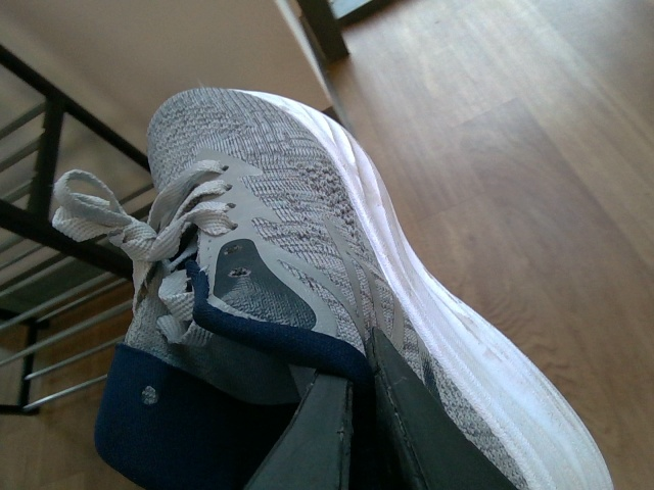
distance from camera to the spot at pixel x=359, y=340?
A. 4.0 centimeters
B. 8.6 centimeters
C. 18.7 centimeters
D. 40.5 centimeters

B. 8.6 centimeters

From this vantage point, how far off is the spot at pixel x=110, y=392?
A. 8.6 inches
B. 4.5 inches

B. 4.5 inches

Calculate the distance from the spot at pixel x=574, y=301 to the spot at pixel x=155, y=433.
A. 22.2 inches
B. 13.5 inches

A. 22.2 inches

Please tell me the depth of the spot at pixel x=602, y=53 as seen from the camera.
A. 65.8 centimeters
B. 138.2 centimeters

A. 65.8 centimeters

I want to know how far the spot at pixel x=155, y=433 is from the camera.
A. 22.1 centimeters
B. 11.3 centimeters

B. 11.3 centimeters

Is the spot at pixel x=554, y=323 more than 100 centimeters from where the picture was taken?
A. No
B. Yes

A. No

